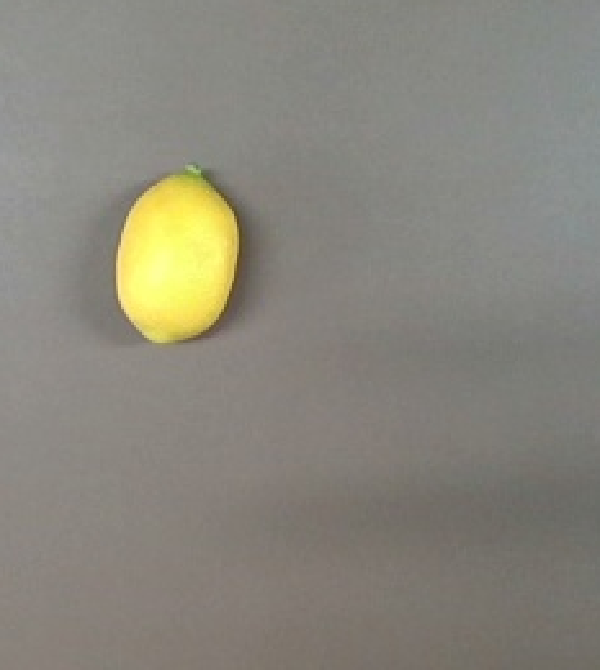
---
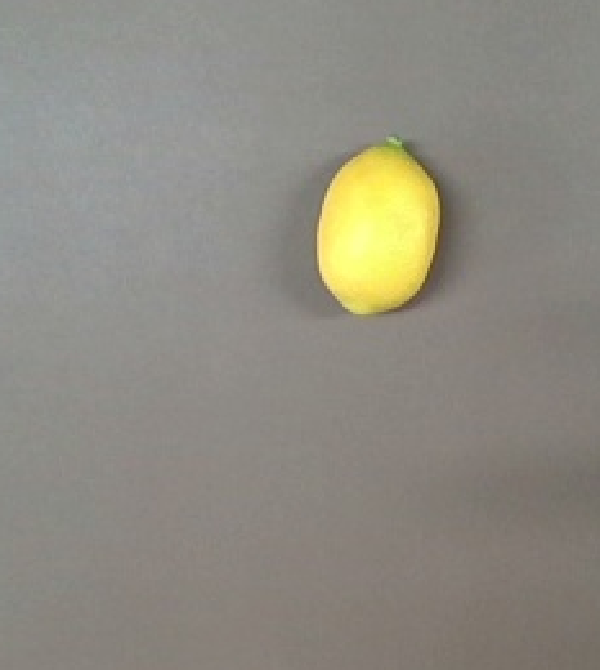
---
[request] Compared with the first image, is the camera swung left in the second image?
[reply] yes
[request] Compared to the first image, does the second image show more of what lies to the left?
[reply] yes
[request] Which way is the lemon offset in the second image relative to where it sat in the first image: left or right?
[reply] right
